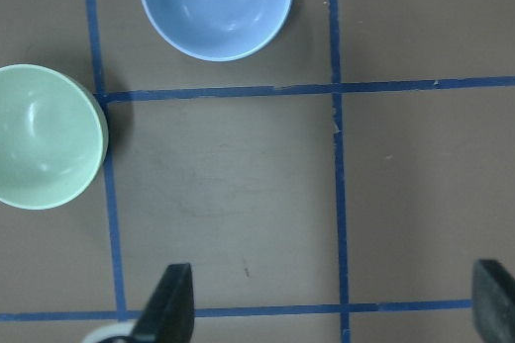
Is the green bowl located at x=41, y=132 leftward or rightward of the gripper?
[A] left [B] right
A
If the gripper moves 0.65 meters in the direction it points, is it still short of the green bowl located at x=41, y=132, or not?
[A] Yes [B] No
B
